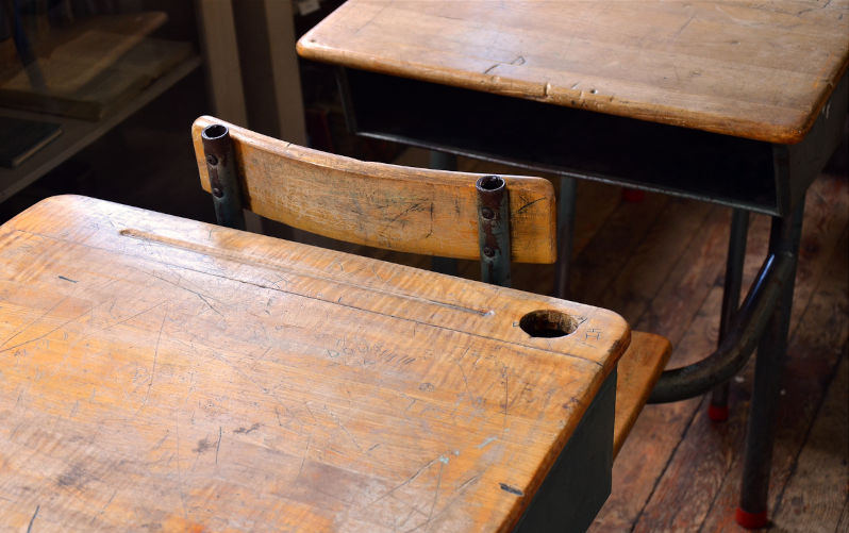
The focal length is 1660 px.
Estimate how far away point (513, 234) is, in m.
1.606
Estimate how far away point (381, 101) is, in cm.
215.9
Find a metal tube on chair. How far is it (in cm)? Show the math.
Pixel: (494, 229)
Edges: (490, 176), (496, 284)
Size in pixels = √((496 − 490)² + (284 − 176)²) = 108 px
Physical size ≈ 10.5 cm
Depth = focal length × physical size ÷ size in pixels = 1660 × 10.5 ÷ 108 = 161.4 cm
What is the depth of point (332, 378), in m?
1.460
